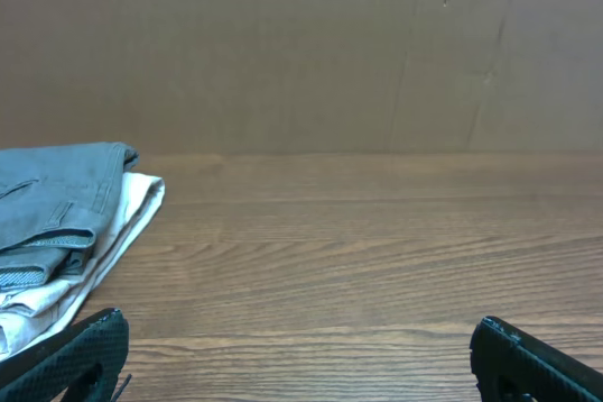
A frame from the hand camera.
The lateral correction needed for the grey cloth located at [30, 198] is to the left.
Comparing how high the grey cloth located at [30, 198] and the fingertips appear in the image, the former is higher.
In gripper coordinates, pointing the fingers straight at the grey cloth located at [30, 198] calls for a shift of 243 millimetres left and 67 millimetres down.
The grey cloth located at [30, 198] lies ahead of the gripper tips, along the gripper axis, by 219 millimetres.
